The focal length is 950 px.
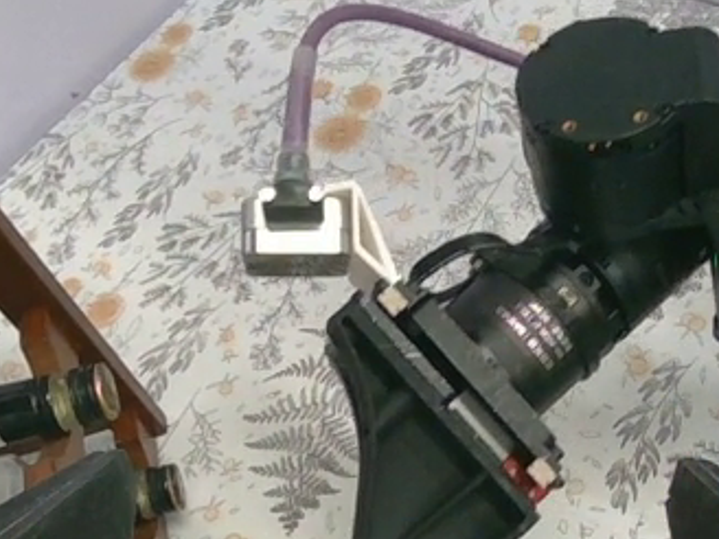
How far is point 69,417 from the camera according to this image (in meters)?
0.461

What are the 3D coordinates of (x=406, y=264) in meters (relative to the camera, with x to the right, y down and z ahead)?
(0.034, -0.003, 0.656)

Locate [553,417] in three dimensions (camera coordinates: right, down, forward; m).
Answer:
(0.118, 0.090, 0.562)

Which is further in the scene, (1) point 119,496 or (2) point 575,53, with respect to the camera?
(2) point 575,53

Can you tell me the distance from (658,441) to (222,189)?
0.378 m

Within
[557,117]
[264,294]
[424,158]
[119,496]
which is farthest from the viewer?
[424,158]

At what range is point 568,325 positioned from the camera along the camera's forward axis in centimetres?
34.2

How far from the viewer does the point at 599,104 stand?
29.9 cm

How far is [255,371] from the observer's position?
62.9 cm

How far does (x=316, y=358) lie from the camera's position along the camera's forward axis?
24.60 inches

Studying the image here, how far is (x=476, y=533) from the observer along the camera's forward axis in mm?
324

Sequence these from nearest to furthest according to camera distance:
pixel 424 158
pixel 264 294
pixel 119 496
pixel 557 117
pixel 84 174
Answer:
pixel 119 496, pixel 557 117, pixel 264 294, pixel 424 158, pixel 84 174

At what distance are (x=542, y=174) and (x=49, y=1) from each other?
0.587m

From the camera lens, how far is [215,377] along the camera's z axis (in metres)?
0.632

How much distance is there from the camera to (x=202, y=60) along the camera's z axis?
0.835 metres

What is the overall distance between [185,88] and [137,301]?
216mm

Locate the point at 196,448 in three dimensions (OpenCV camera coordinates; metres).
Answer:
(-0.104, 0.115, 0.603)

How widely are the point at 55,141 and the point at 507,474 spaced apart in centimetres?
60.0

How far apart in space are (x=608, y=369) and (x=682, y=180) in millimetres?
273

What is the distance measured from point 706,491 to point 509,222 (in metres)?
0.540

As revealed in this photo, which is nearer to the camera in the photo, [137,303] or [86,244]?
[137,303]

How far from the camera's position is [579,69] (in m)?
0.309

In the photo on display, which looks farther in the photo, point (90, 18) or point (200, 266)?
point (90, 18)
